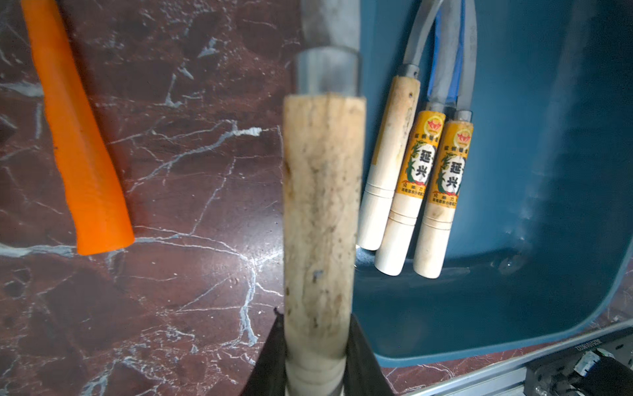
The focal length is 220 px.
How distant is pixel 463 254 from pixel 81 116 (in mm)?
332

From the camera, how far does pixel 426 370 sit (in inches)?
10.64

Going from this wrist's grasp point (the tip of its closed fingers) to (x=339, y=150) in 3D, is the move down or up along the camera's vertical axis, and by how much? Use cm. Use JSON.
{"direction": "up", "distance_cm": 6.0}

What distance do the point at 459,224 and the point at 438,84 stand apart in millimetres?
130

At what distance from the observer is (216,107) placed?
16.1 centimetres

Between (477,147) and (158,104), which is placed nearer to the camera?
(158,104)

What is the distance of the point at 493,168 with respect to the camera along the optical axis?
218 mm

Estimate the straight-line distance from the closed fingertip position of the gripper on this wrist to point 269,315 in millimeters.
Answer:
132

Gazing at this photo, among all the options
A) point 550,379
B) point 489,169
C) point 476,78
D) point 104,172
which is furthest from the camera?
point 550,379

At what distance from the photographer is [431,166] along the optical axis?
0.587 feet

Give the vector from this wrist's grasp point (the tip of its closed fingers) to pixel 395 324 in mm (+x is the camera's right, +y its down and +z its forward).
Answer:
(62, 43, 81)

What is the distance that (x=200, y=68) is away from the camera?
0.154 meters

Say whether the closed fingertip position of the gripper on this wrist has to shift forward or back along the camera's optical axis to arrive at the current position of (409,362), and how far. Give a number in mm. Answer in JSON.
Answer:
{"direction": "forward", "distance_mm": 60}

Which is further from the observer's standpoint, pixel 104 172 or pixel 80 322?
pixel 80 322

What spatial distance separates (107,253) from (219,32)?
0.173 meters

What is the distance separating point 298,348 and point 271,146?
0.449 feet

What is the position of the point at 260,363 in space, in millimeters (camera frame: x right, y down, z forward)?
(-17, 47, 68)

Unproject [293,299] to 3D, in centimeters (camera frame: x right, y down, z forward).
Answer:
(-0.7, 2.8, 6.5)

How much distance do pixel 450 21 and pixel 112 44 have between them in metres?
0.236

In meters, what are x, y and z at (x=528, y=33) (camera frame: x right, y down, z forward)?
(0.186, -0.134, 0.194)

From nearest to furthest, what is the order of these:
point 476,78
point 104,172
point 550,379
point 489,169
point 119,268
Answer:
point 104,172 < point 119,268 < point 476,78 < point 489,169 < point 550,379

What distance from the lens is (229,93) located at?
0.529 ft

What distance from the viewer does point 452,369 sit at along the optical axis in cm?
28.0

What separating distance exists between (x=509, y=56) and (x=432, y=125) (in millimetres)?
105

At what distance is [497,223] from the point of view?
0.770 ft

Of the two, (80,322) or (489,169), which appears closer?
(80,322)

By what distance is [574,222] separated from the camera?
0.210 metres
